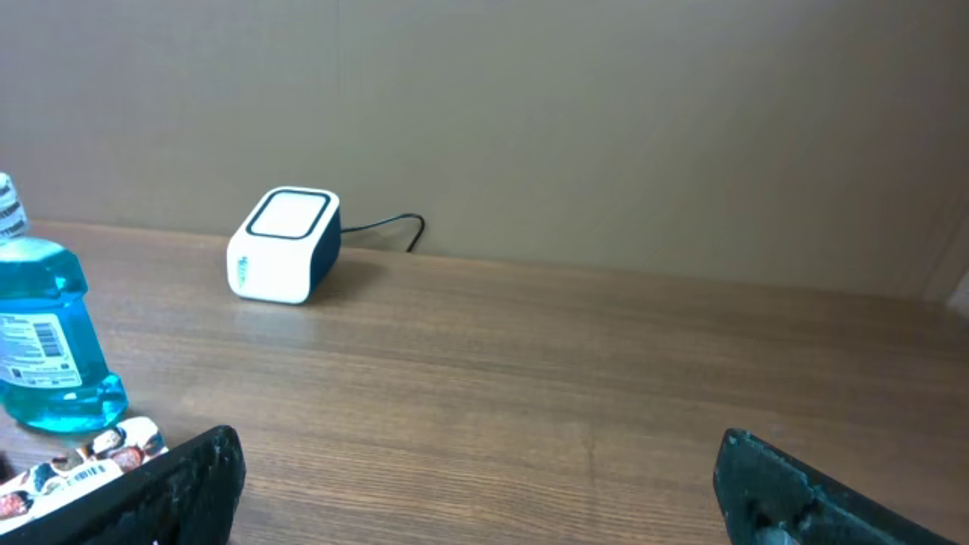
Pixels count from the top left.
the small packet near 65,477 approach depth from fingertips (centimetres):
12.7
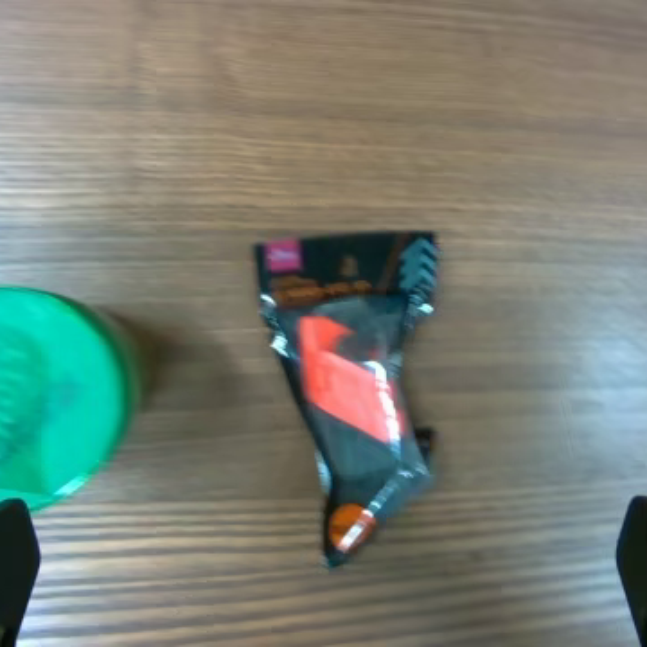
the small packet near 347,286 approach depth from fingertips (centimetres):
17.0
